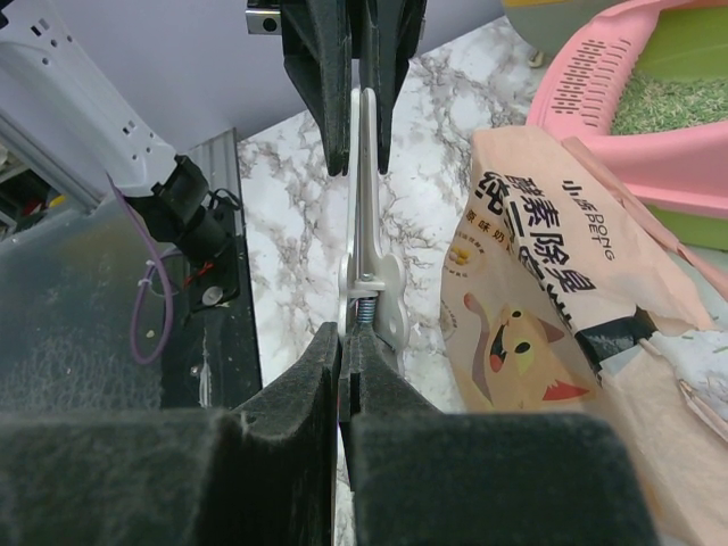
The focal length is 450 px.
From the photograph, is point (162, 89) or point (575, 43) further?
point (162, 89)

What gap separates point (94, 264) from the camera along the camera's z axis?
0.716m

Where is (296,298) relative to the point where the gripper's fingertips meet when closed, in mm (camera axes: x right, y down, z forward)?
(-76, 10, 382)

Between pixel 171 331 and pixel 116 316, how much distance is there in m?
0.115

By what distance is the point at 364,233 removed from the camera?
0.525 ft

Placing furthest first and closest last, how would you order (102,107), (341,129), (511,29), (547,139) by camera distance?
(511,29)
(102,107)
(547,139)
(341,129)

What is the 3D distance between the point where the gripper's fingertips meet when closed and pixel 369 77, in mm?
85

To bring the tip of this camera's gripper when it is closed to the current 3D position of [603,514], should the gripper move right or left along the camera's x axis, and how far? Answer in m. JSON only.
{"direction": "right", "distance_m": 0.023}

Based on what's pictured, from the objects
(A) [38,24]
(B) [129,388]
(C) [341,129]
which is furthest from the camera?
(B) [129,388]

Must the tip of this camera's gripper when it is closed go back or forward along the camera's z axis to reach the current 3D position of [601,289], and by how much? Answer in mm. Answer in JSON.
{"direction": "forward", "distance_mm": 93}

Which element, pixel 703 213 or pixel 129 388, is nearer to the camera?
pixel 703 213

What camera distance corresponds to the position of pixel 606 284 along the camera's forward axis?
9.81 inches

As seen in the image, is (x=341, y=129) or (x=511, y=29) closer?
(x=341, y=129)

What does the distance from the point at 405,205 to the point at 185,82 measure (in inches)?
17.90

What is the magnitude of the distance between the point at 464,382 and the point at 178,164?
0.403 meters

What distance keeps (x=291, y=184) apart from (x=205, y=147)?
0.254m

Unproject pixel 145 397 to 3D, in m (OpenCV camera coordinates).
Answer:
(-0.259, 0.143, 0.520)

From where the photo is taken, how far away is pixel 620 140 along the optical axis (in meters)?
0.359

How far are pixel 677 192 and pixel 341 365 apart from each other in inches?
13.76

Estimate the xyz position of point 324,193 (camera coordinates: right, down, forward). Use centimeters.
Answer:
(-5.8, -11.3, 62.3)

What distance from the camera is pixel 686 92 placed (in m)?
0.495

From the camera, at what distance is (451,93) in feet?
2.154

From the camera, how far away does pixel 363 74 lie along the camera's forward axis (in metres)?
0.155

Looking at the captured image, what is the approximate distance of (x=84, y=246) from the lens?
0.757 metres

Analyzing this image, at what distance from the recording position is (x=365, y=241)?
16.0 cm

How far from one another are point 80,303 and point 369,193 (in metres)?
0.675

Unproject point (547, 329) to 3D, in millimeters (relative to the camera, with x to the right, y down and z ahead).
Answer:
(112, 34, 276)
